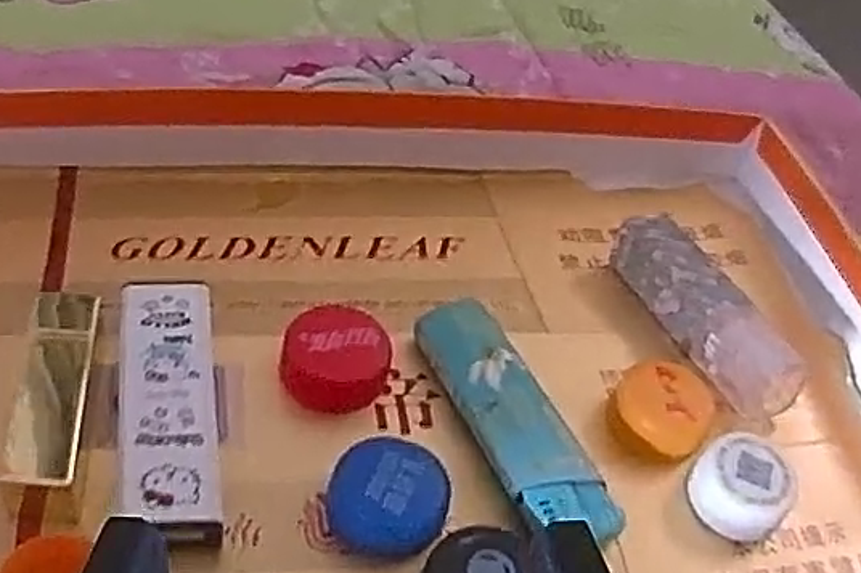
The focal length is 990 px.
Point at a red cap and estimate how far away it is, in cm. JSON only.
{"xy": [336, 358], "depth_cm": 26.5}
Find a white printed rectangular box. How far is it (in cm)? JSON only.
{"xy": [167, 416], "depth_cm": 24.5}
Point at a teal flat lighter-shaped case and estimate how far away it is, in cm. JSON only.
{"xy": [510, 416], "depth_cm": 25.7}
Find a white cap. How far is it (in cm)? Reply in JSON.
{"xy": [742, 487], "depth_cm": 24.8}
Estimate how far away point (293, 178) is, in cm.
34.9
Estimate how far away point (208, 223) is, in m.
0.327
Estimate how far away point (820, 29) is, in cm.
184.0
